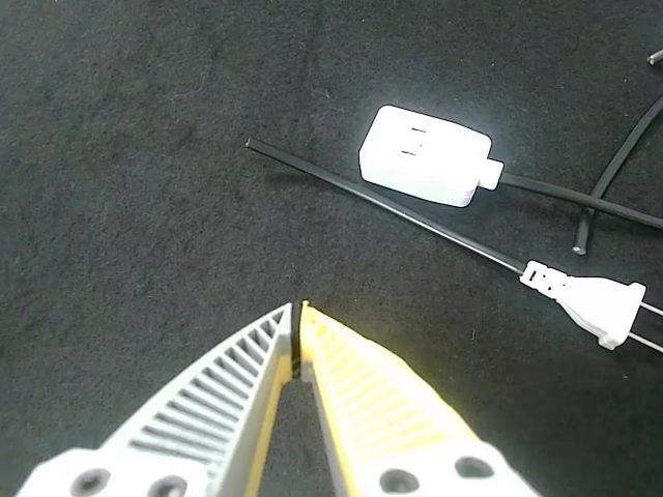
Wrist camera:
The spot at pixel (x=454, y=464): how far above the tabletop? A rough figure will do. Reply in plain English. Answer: The spot at pixel (x=454, y=464) is 10 centimetres above the tabletop.
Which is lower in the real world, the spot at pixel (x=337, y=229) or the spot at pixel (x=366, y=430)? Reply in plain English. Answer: Of the spot at pixel (x=337, y=229) and the spot at pixel (x=366, y=430), the spot at pixel (x=337, y=229) is lower.
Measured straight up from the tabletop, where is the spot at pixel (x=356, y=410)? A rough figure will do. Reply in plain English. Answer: Relative to the tabletop, the height of the spot at pixel (x=356, y=410) is 9 centimetres.
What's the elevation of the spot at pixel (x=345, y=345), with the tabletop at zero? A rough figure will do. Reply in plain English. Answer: The spot at pixel (x=345, y=345) is 7 centimetres above the tabletop.
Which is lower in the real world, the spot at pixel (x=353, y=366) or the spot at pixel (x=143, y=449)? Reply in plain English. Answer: Of the spot at pixel (x=353, y=366) and the spot at pixel (x=143, y=449), the spot at pixel (x=353, y=366) is lower.
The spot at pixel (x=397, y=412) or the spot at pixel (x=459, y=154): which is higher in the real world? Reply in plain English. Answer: The one that's higher is the spot at pixel (x=397, y=412).
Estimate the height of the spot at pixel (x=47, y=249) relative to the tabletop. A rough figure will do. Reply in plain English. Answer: Measured up from the tabletop, the spot at pixel (x=47, y=249) is at 0 centimetres.
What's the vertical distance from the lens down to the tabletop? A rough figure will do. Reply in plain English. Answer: The camera is 19 centimetres above the tabletop.
